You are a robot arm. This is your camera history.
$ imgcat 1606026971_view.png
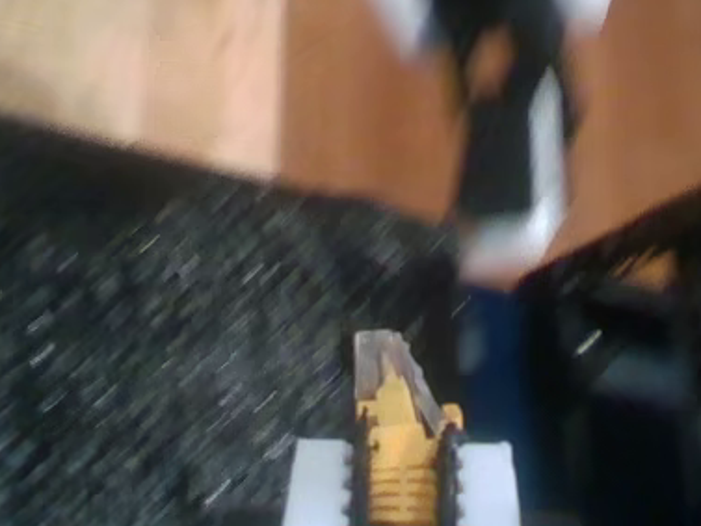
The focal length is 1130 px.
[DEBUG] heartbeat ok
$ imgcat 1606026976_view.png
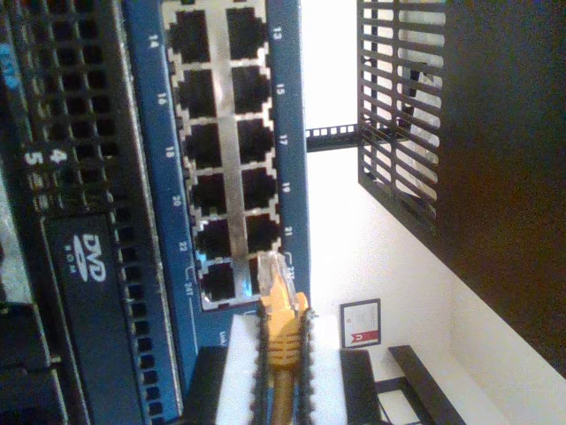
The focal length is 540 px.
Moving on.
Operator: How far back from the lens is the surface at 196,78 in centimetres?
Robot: 14.1 cm
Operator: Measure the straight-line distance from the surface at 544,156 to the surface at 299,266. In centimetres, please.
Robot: 18.3 cm
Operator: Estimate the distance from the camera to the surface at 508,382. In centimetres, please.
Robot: 259.4 cm
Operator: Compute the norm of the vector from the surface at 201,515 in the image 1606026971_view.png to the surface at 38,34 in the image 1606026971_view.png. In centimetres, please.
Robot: 28.6 cm
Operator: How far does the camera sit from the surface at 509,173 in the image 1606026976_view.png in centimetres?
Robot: 31.9 cm
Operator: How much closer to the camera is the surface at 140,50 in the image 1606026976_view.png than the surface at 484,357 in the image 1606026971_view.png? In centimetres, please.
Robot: 53.8 cm
